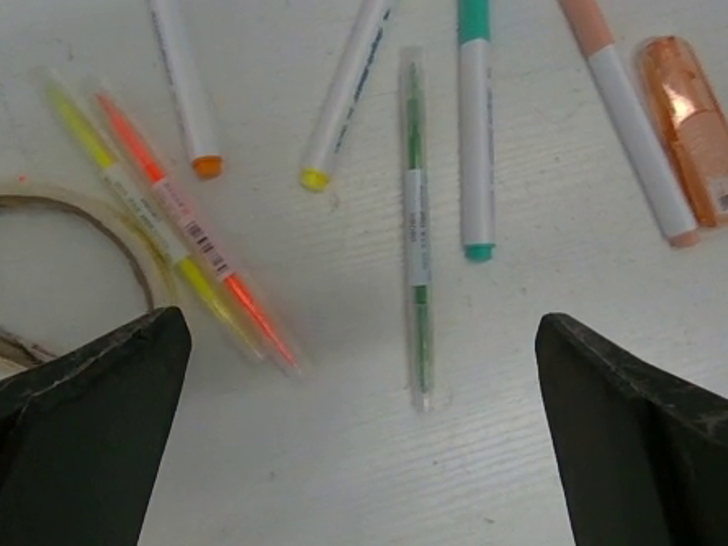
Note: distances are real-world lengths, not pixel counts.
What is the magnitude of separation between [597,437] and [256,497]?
0.653 feet

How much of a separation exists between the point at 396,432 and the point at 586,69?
17.8 centimetres

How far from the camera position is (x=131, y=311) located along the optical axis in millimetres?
271

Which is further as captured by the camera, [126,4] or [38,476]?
[126,4]

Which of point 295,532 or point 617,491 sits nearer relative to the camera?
point 617,491

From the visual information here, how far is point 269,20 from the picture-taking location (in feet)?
0.892

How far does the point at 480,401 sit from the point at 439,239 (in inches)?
2.81

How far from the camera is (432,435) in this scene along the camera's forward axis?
27.5cm

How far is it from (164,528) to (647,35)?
29.8cm

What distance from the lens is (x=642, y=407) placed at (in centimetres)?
8.9

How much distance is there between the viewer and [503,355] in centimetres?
27.6

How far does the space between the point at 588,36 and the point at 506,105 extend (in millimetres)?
45

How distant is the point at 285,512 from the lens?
274 mm

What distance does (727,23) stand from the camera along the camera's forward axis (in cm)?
27.6

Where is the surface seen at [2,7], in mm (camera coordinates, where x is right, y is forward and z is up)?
(-153, 269, 112)

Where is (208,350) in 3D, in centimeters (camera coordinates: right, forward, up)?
(-6.5, 27.3, -3.3)

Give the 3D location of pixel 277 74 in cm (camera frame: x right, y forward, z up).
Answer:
(-3.7, 27.2, 8.5)

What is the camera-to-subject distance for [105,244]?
0.886 ft

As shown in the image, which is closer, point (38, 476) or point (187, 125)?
point (38, 476)

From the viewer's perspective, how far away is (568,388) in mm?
124

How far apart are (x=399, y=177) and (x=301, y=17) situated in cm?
8.1
